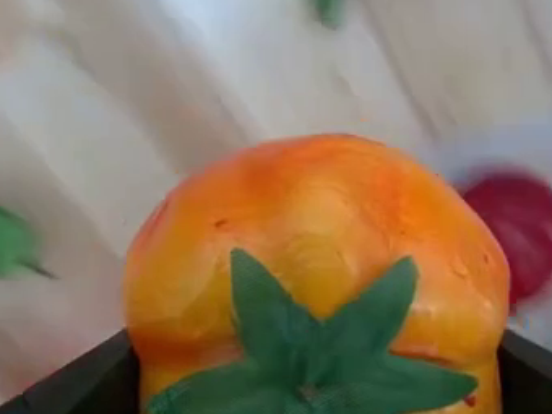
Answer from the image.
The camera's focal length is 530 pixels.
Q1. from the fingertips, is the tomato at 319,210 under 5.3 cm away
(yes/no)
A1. Yes.

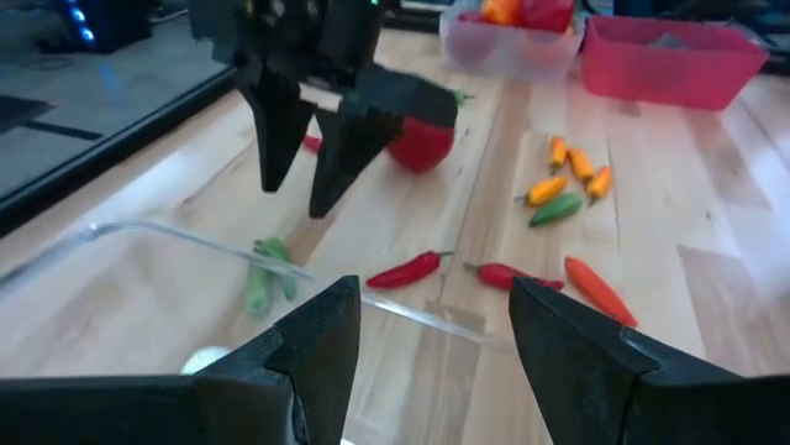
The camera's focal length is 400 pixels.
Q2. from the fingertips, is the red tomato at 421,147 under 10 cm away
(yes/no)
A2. No.

